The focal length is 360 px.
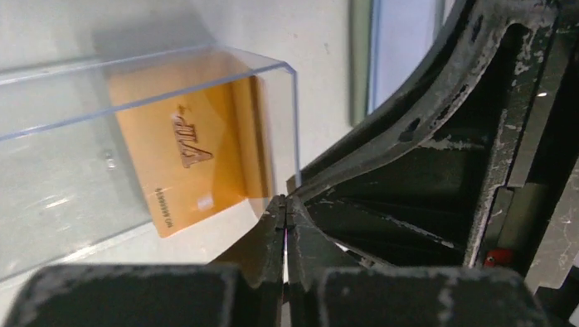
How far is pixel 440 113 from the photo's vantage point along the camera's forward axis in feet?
0.33

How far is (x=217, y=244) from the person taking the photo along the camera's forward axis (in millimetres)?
233

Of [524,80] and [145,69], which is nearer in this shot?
[524,80]

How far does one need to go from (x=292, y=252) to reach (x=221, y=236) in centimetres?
15.2

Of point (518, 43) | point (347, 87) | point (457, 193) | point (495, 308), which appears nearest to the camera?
point (495, 308)

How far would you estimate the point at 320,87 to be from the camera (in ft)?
0.76

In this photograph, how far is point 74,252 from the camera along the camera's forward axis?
0.18m

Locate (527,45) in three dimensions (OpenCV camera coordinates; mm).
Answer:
(54, -27, 80)

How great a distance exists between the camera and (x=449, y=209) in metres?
0.12

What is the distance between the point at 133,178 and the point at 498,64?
6.49 inches

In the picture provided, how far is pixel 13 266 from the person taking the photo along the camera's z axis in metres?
0.16

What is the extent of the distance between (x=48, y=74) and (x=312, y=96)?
0.14 metres

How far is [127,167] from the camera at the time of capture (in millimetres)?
177

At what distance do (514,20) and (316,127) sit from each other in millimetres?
170

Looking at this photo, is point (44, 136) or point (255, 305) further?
point (44, 136)

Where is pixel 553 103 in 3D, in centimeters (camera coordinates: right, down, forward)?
(6.5, -1.5, 8.7)

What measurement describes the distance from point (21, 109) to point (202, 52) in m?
0.08

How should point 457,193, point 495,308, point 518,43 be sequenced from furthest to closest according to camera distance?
point 457,193
point 518,43
point 495,308

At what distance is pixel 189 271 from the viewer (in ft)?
0.11

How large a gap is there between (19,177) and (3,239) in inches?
1.20

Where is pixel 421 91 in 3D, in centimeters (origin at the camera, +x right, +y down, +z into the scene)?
(4.7, -2.6, 12.7)

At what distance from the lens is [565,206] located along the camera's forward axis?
9.5cm

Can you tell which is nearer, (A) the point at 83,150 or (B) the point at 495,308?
(B) the point at 495,308
